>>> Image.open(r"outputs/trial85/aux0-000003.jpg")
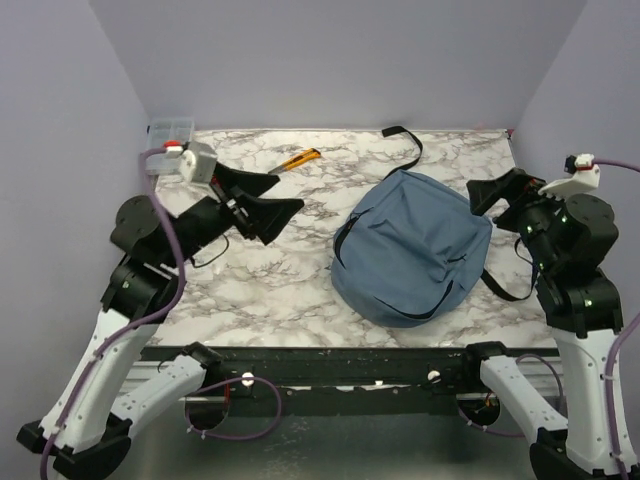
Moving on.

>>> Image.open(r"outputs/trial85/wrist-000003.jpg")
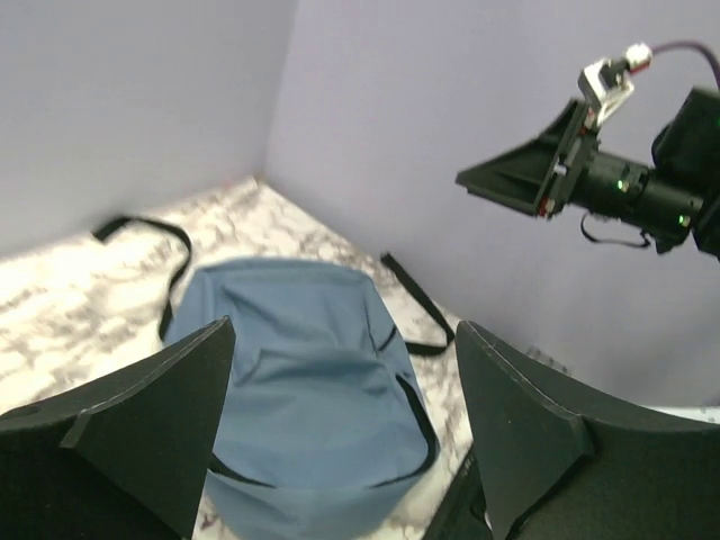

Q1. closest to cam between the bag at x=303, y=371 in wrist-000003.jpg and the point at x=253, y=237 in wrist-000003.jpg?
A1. the bag at x=303, y=371 in wrist-000003.jpg

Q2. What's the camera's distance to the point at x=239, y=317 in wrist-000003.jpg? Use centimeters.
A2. about 62.2 cm

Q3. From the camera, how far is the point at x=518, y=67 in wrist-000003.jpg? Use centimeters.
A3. about 70.5 cm

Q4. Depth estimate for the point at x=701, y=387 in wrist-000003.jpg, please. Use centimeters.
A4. about 76.7 cm

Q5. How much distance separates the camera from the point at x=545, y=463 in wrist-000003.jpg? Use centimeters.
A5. about 7.8 cm

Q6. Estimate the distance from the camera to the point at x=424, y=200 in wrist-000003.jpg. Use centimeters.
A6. about 89.3 cm

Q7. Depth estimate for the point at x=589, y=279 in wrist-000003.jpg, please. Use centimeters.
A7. about 78.8 cm

